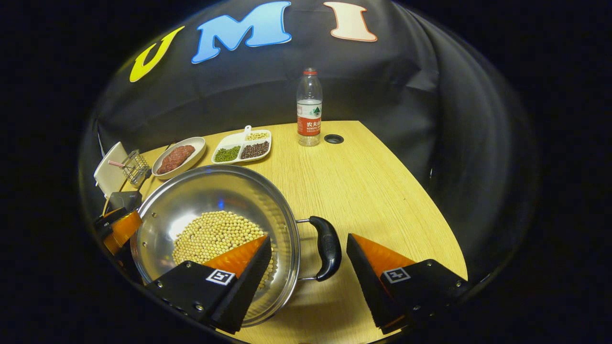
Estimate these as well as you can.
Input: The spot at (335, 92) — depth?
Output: 0.444 m.
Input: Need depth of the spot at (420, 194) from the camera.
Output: 0.253 m.
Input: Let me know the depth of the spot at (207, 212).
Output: 0.219 m.
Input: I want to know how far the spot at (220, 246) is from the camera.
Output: 0.174 m.
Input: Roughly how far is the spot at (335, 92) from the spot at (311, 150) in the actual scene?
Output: 0.272 m.
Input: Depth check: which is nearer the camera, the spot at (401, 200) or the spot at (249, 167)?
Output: The spot at (401, 200).
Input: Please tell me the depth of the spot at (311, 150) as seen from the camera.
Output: 0.379 m.
